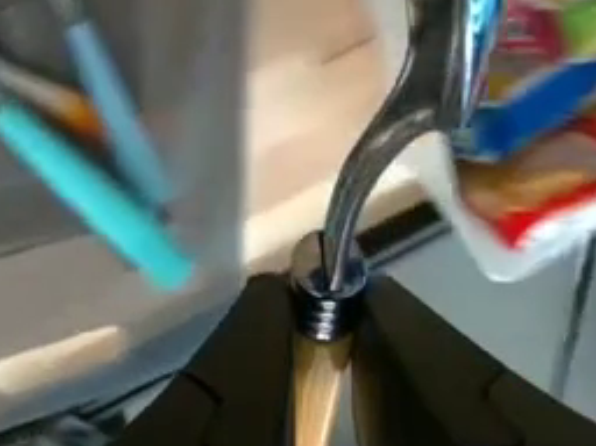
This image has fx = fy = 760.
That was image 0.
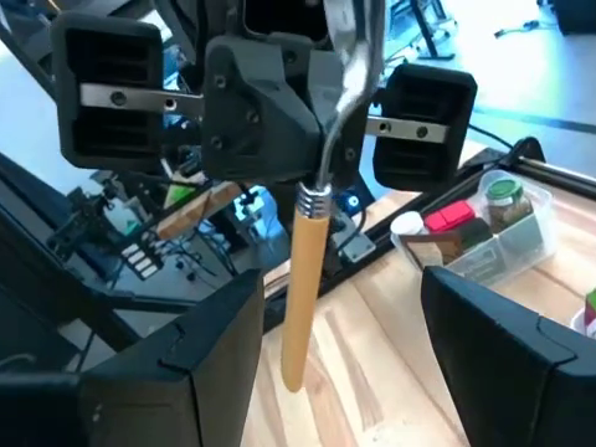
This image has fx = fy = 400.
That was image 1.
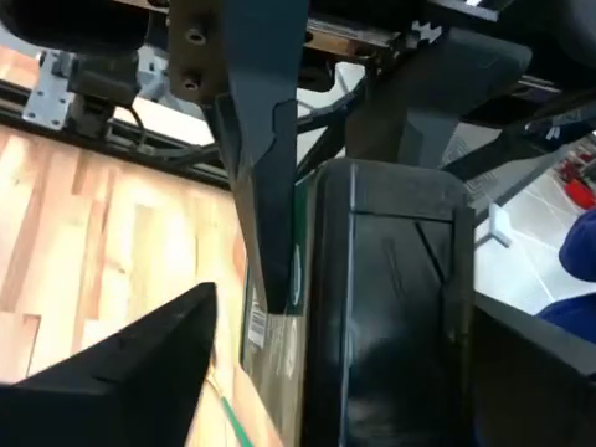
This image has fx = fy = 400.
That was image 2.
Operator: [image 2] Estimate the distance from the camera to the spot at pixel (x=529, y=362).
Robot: 2.8 inches
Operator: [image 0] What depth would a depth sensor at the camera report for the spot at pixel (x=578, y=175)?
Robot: 12.3 inches
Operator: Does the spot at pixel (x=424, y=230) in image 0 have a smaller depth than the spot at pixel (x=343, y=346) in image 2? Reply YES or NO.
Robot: NO
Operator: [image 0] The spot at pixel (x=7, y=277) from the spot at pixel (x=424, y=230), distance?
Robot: 9.4 inches
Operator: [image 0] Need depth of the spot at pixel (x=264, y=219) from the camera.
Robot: 15.9 inches
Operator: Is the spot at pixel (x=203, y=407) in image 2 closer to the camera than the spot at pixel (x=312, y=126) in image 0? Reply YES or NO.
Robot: NO
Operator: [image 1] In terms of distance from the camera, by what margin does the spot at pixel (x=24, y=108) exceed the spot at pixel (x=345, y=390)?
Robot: 119.6 inches
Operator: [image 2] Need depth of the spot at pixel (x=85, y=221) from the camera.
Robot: 20.9 inches
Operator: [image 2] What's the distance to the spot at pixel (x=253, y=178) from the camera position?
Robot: 3.9 inches
